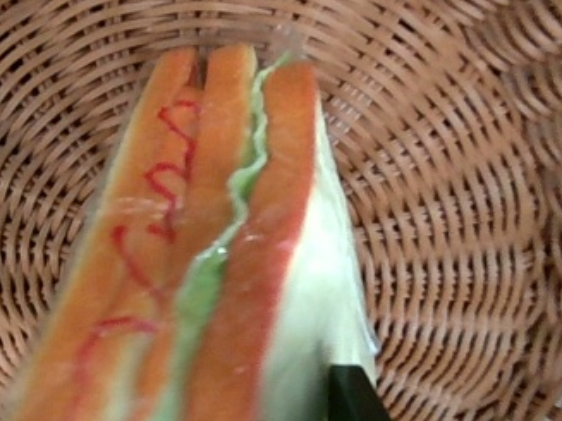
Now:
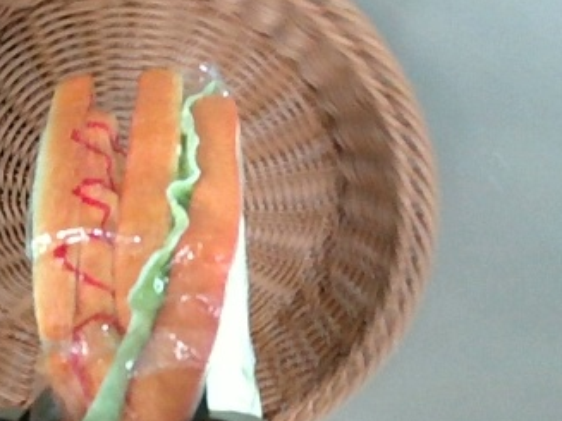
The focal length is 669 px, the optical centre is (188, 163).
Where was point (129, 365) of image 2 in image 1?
moved
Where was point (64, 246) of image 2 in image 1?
moved
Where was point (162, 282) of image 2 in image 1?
moved
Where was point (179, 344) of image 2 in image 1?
moved
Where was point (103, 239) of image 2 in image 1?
moved
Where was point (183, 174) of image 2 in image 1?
moved
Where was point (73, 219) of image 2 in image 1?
moved
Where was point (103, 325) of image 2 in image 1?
moved
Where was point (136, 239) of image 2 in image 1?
moved
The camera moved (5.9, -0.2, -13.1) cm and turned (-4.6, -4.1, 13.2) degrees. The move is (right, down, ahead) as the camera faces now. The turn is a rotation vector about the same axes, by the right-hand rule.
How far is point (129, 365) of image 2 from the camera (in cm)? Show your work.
In image 1: it moved, so can't triangulate
Estimated depth ≈ 12.8 cm
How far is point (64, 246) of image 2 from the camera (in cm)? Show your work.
In image 1: it moved, so can't triangulate
Estimated depth ≈ 14.5 cm
